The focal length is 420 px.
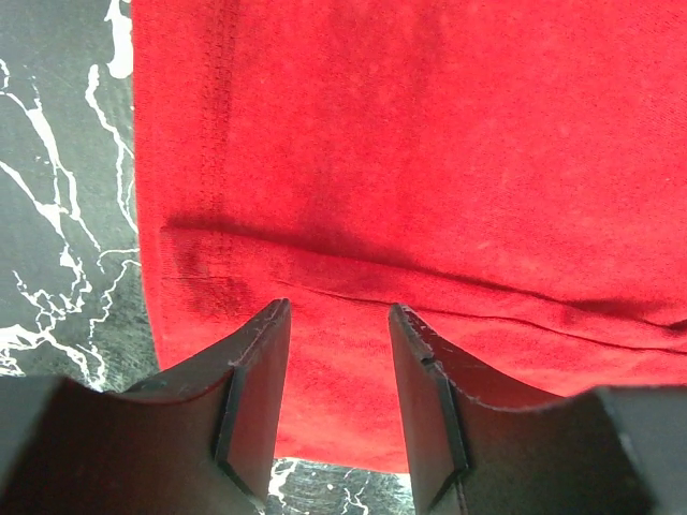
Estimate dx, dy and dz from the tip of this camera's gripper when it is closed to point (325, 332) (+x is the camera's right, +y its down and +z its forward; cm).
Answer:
(-0.6, 1.1, 2.9)

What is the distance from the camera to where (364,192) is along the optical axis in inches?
6.00

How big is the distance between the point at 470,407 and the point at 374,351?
0.412 ft

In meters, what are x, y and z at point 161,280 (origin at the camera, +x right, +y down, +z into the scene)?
(-0.072, 0.007, 0.163)

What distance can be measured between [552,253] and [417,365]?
0.094 metres

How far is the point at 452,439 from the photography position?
0.231 ft

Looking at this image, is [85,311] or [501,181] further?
[85,311]

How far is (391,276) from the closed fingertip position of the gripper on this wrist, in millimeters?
30

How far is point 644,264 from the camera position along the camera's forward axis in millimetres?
166

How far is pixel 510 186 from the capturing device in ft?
0.497

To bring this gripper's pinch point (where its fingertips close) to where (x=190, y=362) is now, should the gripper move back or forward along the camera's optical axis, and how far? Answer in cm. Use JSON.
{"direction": "back", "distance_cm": 5.9}

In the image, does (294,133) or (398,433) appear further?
(398,433)

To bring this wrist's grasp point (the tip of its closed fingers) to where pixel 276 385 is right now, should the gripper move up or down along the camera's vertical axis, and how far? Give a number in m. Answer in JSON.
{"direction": "down", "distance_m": 0.018}

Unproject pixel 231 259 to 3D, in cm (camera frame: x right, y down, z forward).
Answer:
(-4.3, -0.1, 15.8)

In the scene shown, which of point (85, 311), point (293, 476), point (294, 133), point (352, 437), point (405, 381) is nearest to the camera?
point (405, 381)

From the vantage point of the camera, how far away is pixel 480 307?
17.3 centimetres

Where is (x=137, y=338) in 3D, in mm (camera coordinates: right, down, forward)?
(-93, 35, 187)

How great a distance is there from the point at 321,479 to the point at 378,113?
202 millimetres

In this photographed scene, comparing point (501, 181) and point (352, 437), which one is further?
point (352, 437)

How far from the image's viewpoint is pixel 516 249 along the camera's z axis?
16.4 centimetres

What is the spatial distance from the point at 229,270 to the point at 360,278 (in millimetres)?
51

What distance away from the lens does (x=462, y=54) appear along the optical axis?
0.128 meters

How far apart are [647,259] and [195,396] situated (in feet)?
0.580

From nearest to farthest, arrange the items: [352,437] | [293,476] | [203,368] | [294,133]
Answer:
[203,368], [294,133], [352,437], [293,476]

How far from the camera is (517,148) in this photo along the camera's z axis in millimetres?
145

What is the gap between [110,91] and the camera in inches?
5.39

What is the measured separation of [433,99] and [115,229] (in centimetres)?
12.7
